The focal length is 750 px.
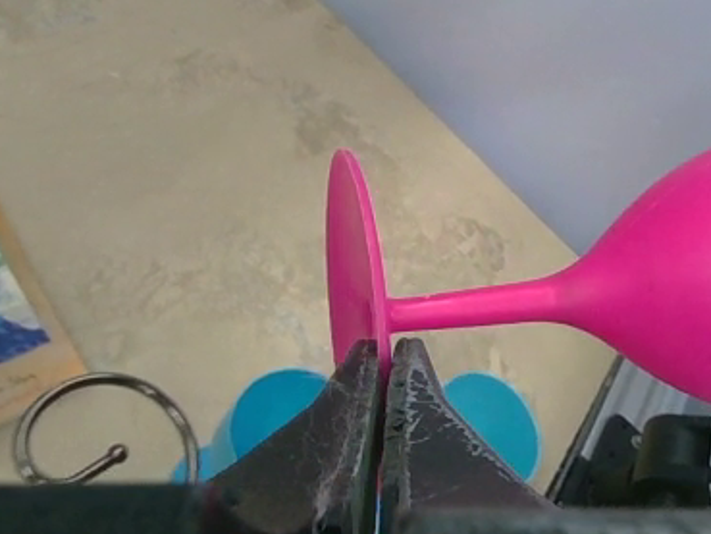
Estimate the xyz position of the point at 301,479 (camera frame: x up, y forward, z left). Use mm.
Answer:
(-22, 82, 6)

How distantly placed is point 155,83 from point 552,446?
20.34 inches

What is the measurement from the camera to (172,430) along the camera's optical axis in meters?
0.579

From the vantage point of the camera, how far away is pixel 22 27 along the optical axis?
2.255 feet

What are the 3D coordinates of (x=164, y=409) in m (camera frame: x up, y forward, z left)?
(-0.106, 0.585, 0.142)

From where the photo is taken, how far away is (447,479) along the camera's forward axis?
0.271 ft

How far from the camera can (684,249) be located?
154 millimetres

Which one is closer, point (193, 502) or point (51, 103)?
point (193, 502)

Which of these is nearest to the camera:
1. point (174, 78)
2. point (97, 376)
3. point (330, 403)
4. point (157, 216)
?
point (330, 403)

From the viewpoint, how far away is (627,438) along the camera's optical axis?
0.750 meters

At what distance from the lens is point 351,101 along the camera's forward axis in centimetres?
82.7

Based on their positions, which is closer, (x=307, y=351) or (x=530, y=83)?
(x=307, y=351)

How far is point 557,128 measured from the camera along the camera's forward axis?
0.829 m

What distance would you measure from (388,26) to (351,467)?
854 mm

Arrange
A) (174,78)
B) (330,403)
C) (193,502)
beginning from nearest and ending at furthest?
(193,502) < (330,403) < (174,78)

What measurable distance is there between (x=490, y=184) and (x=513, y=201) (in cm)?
3.5

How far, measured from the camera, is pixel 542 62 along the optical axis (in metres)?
0.797

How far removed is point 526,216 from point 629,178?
0.125 m

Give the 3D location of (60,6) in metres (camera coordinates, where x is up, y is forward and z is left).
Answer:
(0.244, 0.716, 0.274)

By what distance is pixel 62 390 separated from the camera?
55.4 centimetres

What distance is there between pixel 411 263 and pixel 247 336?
0.196 m

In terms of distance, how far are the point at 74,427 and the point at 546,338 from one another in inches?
18.40

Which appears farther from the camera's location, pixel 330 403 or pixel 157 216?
pixel 157 216
